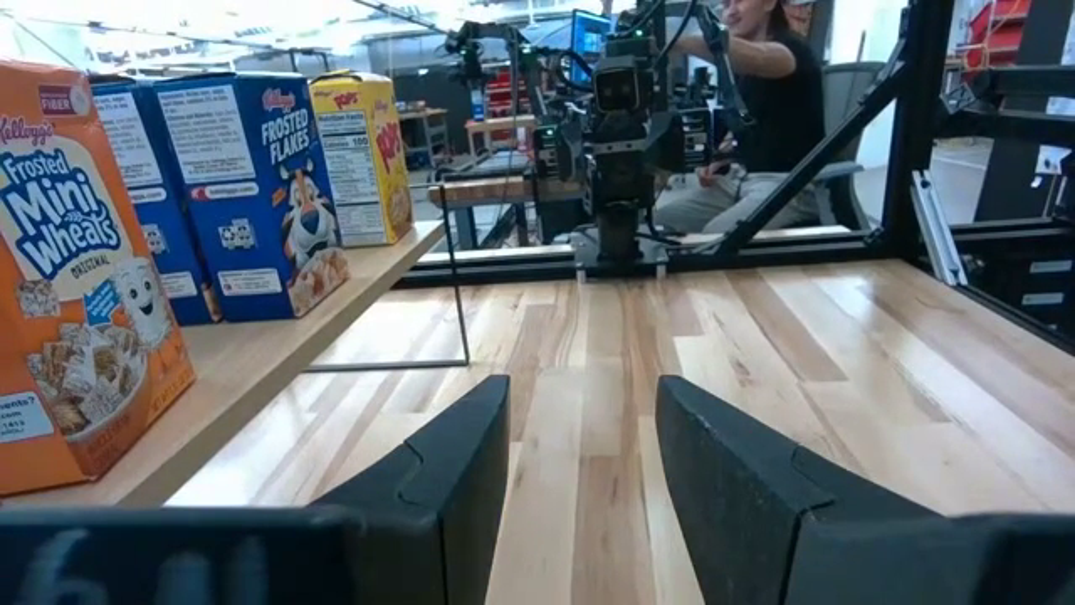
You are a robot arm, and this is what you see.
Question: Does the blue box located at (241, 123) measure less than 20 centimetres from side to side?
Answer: yes

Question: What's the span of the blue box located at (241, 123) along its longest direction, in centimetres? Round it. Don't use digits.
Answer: twelve centimetres

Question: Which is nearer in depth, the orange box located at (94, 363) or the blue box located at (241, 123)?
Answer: the orange box

